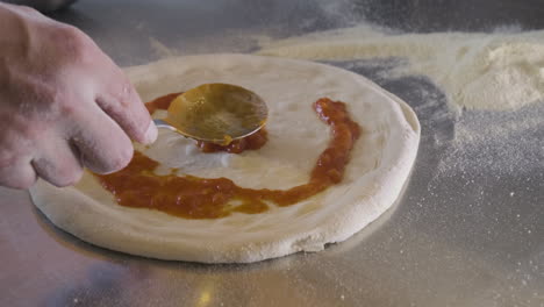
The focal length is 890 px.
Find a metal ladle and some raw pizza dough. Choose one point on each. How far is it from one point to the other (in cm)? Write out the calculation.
Metal ladle: at (215, 113), depth: about 68.9 cm
Raw pizza dough: at (253, 166), depth: about 65.4 cm
Offset across the image: about 5.1 cm
Depth offset = 68.9 - 65.4 = 3.5 cm
Total distance = sqrt(offset across the image^2 + depth offset^2) = sqrt(5.1^2 + 3.5^2) = 6.2 cm
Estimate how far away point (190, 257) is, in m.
0.581
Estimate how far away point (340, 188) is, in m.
0.632
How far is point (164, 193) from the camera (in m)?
0.622
